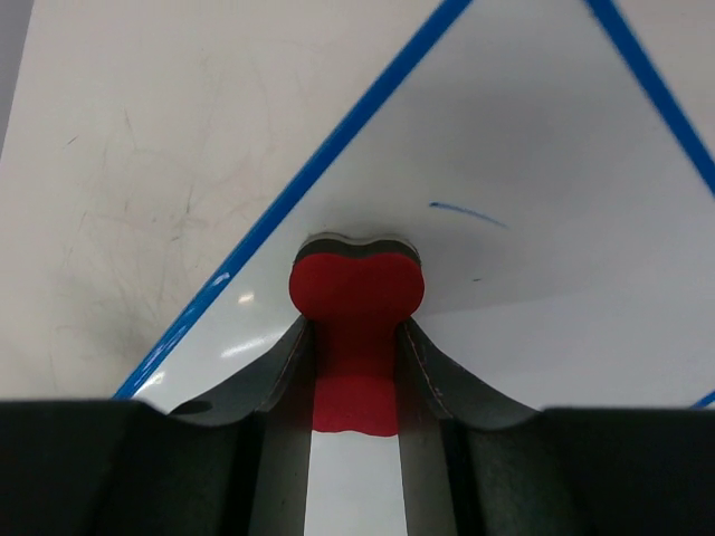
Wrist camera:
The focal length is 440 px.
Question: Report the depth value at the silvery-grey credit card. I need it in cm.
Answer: I don't see a silvery-grey credit card.

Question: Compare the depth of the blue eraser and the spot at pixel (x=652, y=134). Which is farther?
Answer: I can't spot any blue eraser.

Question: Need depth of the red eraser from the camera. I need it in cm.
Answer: 13.2 centimetres.

